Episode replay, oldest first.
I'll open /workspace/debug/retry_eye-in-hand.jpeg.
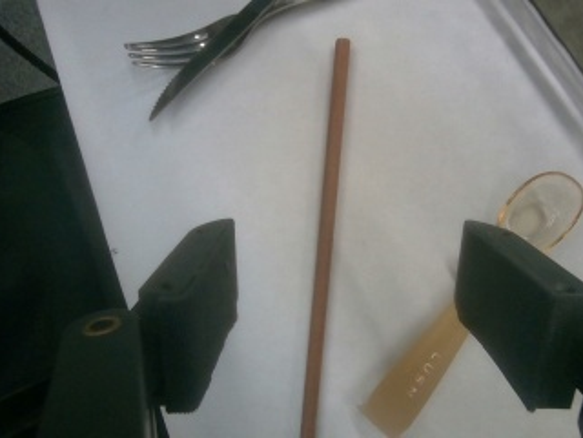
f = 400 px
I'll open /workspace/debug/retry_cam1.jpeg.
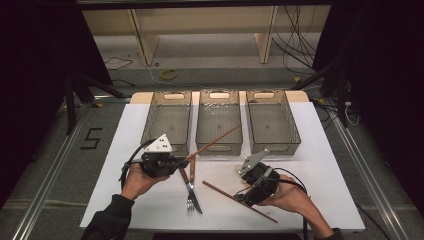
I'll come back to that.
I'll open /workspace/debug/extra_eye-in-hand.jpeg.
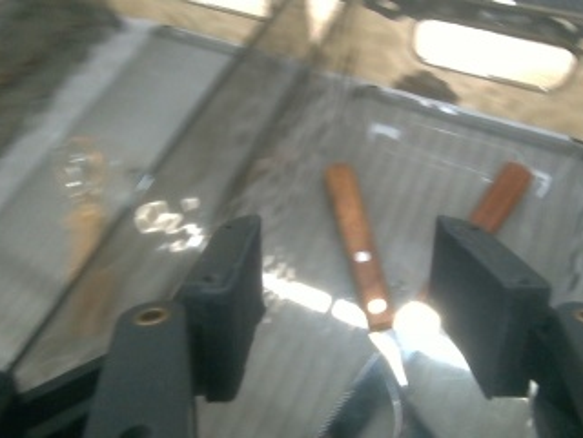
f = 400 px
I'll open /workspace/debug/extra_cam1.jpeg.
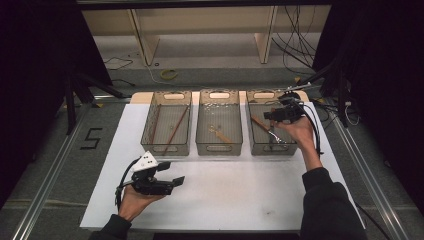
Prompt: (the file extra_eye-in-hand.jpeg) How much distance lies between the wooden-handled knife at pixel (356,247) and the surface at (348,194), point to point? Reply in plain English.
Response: The surface at (348,194) lies at a distance from the wooden-handled knife at pixel (356,247) of about 0.032 m.

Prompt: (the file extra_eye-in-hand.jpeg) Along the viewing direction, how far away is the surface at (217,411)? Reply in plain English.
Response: Looking through the camera, the surface at (217,411) is about 0.195 m away.

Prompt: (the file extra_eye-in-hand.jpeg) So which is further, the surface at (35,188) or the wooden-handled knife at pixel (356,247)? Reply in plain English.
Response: Between the surface at (35,188) and the wooden-handled knife at pixel (356,247), the object deeper in the scene is the surface at (35,188).

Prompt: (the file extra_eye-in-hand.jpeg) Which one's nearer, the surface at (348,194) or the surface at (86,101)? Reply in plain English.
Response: Between the surface at (348,194) and the surface at (86,101), the one closer to the camera is the surface at (348,194).

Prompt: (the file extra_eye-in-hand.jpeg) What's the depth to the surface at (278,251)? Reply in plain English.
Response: The surface at (278,251) lies at roughly 0.226 m from the camera.

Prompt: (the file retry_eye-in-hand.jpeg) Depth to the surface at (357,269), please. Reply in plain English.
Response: The surface at (357,269) is at a depth of 0.175 m.

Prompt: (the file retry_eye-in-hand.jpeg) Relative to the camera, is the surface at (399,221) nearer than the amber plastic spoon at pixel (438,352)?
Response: no

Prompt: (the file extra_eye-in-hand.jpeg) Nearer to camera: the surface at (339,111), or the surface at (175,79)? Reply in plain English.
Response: Comparing the surface at (339,111) with the surface at (175,79), the nearer to the camera is the surface at (339,111).

